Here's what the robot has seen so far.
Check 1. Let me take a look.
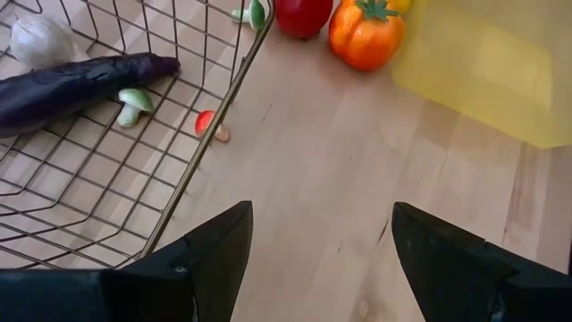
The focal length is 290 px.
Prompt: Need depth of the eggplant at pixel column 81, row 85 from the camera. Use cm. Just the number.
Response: 24

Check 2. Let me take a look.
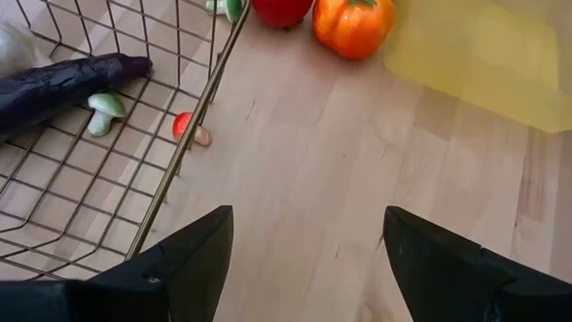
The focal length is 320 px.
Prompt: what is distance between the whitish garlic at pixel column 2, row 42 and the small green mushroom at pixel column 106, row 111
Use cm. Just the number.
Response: 9

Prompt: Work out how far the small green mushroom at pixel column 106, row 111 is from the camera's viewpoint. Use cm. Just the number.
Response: 26

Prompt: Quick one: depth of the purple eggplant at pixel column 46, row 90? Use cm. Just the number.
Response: 24

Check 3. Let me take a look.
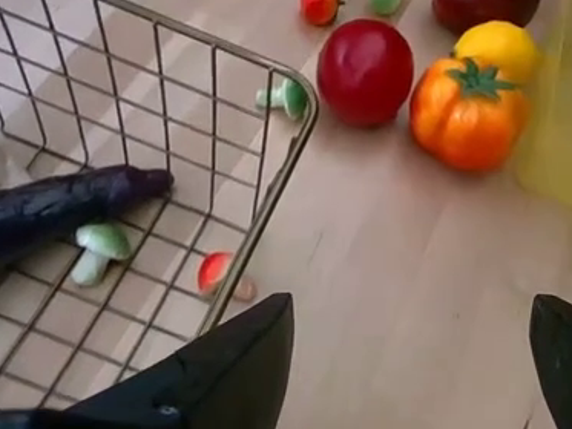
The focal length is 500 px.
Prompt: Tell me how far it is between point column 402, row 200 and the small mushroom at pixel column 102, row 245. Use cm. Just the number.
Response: 19

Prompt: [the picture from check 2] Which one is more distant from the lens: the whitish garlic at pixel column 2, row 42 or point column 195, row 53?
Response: point column 195, row 53

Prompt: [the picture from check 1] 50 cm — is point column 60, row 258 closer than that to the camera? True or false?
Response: true

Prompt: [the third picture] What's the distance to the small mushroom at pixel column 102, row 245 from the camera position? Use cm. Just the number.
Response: 30

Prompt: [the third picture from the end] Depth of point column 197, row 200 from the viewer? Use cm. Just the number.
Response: 27

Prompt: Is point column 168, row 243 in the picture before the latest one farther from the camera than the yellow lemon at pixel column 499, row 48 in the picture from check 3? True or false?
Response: false

